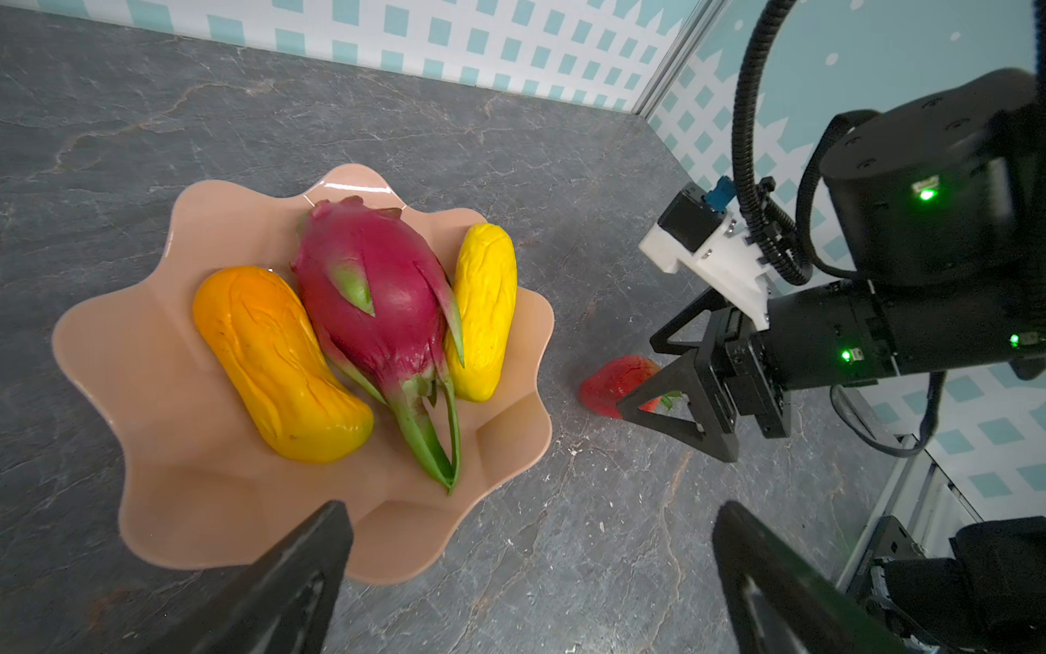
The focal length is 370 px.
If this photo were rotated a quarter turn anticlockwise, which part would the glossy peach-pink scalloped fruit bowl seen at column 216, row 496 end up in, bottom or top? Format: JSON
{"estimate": "bottom"}
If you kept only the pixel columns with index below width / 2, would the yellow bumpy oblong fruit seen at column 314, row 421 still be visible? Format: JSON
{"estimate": "yes"}
